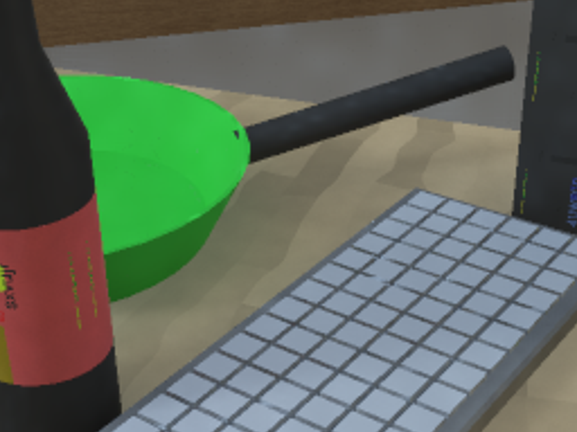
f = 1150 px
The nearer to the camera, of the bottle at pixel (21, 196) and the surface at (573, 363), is the bottle at pixel (21, 196).
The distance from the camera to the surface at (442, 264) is 597 mm.
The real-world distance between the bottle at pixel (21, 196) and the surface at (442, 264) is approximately 247 mm.
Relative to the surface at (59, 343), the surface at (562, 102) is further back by 152 mm.
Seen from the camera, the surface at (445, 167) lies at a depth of 730 mm.
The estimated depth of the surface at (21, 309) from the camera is 456 mm.
